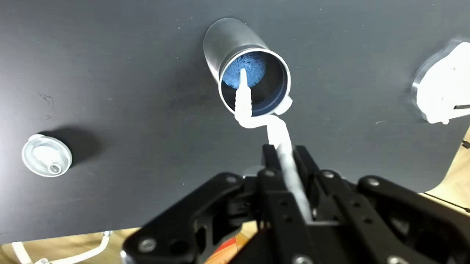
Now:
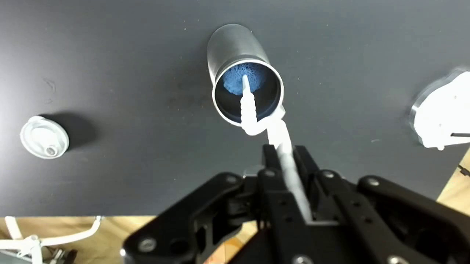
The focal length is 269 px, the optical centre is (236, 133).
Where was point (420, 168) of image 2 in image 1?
[426, 144]
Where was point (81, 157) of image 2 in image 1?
[86, 172]
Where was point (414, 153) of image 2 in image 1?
[418, 131]
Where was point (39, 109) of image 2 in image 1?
[38, 126]
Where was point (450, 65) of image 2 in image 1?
[446, 37]
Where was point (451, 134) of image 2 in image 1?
[454, 107]
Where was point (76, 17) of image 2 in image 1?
[66, 28]
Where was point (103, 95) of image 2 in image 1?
[102, 105]
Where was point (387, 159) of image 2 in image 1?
[393, 139]
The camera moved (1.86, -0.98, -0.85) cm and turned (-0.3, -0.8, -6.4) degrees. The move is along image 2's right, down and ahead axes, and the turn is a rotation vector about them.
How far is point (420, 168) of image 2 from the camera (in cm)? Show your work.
Match in image 1: (426, 144)
Lens distortion: small
With the camera's turn undone = (426, 144) rotated by (0.3, 0.8, 6.4) degrees = (429, 164)
Disparity in x = 429 - 420 = 9 px, too small to triangulate
Estimated depth: about 72.9 cm
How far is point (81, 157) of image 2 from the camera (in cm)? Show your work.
Match in image 1: (86, 172)
Lens distortion: small
With the camera's turn undone = (86, 172) rotated by (0.3, 0.8, 6.4) degrees = (88, 154)
Disparity in x = 88 - 81 = 7 px, too small to triangulate
Estimated depth: about 60.8 cm
